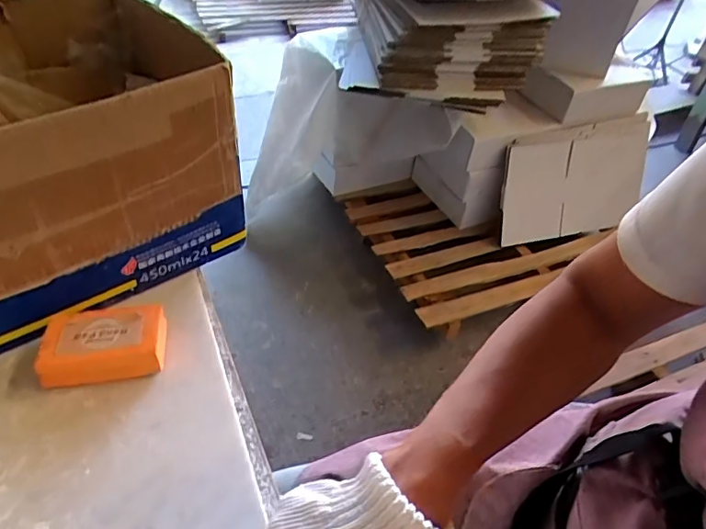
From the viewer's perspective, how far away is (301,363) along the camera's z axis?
4.540ft

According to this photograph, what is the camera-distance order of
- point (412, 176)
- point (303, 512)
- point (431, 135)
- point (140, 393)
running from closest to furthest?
1. point (303, 512)
2. point (140, 393)
3. point (431, 135)
4. point (412, 176)

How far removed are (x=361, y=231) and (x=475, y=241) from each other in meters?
0.342

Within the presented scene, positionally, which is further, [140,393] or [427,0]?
[427,0]

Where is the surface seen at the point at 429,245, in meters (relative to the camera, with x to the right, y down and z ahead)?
(0.228, -0.056, 1.560)

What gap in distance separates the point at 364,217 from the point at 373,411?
1.935 feet

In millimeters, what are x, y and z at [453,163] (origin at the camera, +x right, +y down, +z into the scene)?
(292, -294, 1524)

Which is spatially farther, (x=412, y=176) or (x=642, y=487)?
(x=412, y=176)

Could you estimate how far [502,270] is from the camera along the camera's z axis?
1.489 metres

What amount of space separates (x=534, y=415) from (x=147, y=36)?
22.15 inches

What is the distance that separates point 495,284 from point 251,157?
3.417 feet

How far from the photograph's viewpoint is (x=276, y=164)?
1.462 meters

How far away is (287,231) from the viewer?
5.996ft

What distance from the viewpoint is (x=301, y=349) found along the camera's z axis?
1417mm

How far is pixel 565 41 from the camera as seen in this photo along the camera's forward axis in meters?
1.345

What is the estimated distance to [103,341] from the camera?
0.438 metres

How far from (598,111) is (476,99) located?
0.434 meters

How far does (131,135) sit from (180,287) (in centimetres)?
17.7

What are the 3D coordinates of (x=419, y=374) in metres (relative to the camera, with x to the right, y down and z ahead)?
(0.173, 0.284, 1.362)

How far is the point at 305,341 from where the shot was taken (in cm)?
142.9

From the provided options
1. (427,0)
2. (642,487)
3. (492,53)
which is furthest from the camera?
(492,53)

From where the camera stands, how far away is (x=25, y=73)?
0.579 m

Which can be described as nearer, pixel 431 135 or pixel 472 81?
pixel 472 81
